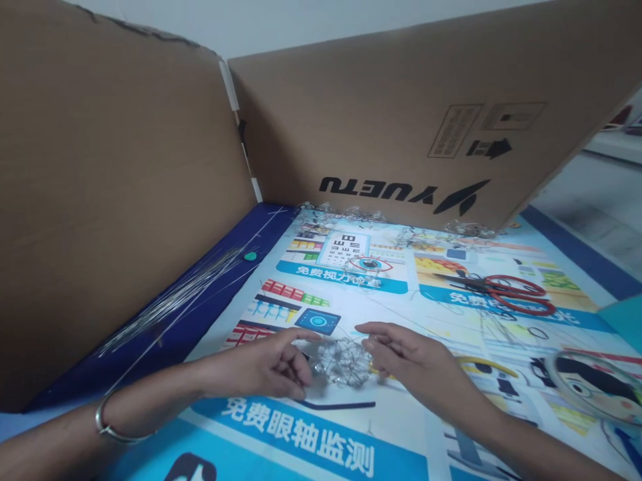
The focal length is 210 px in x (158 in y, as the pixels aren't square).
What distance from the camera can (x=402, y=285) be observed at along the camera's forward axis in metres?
0.41

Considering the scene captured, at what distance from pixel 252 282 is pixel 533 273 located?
0.53m

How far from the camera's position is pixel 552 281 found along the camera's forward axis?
0.45 metres

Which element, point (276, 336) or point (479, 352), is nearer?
point (276, 336)

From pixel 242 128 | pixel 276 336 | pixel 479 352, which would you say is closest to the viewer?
pixel 276 336

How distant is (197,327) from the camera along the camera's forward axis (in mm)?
309

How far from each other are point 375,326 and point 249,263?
0.29m

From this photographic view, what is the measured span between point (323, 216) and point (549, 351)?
19.20 inches

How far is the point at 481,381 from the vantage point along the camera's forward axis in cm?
28.7

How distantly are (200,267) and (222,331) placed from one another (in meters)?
0.20

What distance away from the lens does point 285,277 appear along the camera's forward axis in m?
0.41

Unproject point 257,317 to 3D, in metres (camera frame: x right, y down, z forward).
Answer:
(-0.104, 0.166, 0.330)

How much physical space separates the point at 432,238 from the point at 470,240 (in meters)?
0.09

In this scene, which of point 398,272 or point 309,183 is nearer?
point 398,272

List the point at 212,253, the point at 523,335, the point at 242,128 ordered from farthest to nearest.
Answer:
the point at 242,128 > the point at 212,253 > the point at 523,335

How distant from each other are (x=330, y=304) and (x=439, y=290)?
0.648 ft

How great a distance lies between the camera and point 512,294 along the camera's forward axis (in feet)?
1.34

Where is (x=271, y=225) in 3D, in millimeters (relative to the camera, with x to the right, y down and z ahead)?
(-143, -57, 583)

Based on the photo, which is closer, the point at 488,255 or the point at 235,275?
the point at 235,275

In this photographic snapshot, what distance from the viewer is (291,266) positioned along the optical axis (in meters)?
0.44

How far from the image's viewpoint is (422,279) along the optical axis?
0.43 metres

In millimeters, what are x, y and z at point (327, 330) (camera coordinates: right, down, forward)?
(6, 180, 323)

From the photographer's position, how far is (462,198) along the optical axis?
508 mm
